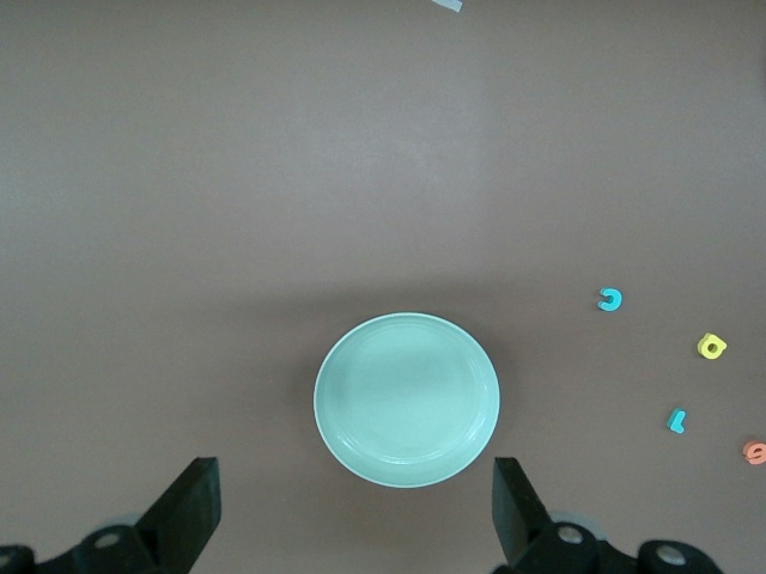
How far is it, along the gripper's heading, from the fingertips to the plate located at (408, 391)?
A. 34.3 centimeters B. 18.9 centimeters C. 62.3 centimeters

A

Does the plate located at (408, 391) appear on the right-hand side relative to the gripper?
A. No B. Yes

B

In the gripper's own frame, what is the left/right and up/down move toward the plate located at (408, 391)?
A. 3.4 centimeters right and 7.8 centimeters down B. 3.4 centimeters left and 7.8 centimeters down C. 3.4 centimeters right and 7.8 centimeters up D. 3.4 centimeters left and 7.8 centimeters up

A

